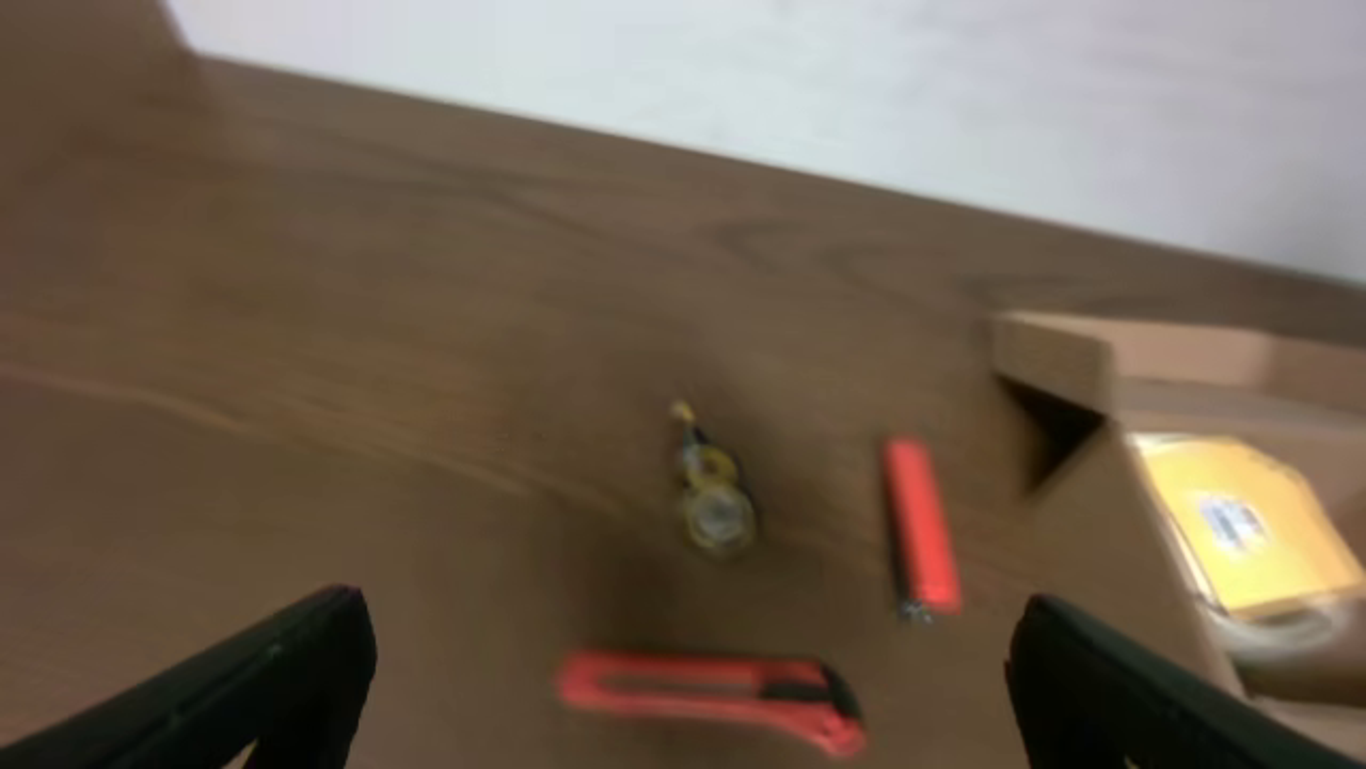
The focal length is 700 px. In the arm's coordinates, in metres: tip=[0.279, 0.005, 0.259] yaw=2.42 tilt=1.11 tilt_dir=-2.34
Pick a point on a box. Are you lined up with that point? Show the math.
Box: at (1113, 381)
Where the gripper would land if lowered vertically: below the picture
Gap right in the picture ≈ 0.230 m
Gap up in the picture ≈ 0.182 m
Picture right, in the arm's axes = (cos(yaw), sin(yaw)) = (cos(2.42), sin(2.42)) = (-0.751, 0.661)
Picture up, in the arm's axes = (-sin(yaw), cos(yaw)) = (-0.661, -0.751)
Move = gap right · picture right + gap up · picture up = 0.230 · (-0.751, 0.661) + 0.182 · (-0.661, -0.751) = (-0.293, 0.015) m
New position = tip + move = (0.279, 0.005) + (-0.293, 0.015) = (-0.014, 0.020) m
Length of the move = √((-0.293)² + 0.015²) = 0.293 m
Lined up (within 0.02 m)? 0.293 ≥ 0.02, so no
